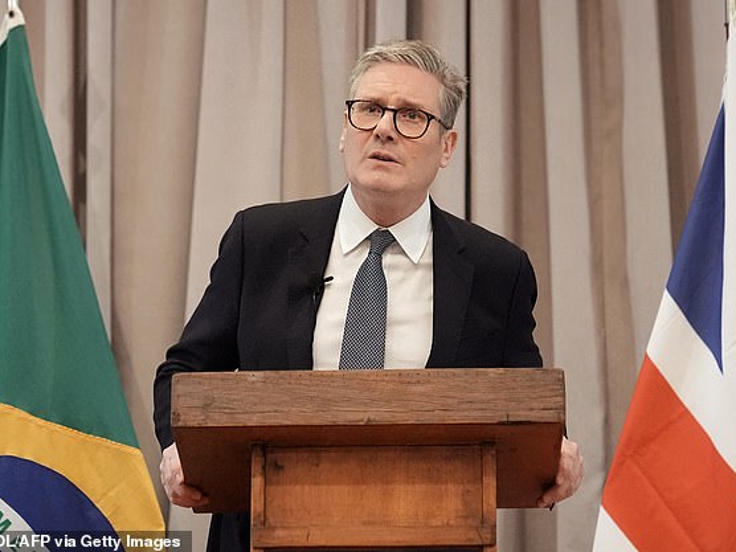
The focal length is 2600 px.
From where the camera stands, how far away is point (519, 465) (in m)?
4.09

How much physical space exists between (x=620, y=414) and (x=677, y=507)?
1.42 metres

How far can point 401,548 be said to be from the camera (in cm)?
371

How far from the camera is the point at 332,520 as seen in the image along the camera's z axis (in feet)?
12.1

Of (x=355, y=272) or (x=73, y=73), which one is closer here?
(x=355, y=272)

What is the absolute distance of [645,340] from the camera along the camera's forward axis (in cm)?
730

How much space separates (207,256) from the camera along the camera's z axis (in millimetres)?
7184

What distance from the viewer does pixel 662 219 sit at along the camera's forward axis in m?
7.38

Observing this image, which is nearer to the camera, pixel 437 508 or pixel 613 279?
pixel 437 508

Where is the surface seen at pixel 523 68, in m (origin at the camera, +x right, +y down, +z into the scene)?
(0.45, -0.61, 7.61)

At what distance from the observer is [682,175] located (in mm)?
7543

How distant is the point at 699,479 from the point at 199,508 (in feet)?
5.52

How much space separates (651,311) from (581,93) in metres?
0.68

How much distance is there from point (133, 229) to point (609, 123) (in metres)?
1.41

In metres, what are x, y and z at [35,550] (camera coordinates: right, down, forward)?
(-0.78, 0.64, 6.09)

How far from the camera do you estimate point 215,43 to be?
7406mm

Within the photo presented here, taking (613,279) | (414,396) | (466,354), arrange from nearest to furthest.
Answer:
(414,396)
(466,354)
(613,279)

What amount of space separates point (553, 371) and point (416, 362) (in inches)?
52.8

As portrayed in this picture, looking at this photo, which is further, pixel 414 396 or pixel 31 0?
pixel 31 0

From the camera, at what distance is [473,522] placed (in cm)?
370

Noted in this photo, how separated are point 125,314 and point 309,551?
355 cm

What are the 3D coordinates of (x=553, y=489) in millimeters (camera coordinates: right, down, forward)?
(316, 362, 4418)

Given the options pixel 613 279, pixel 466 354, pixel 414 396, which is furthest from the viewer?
pixel 613 279
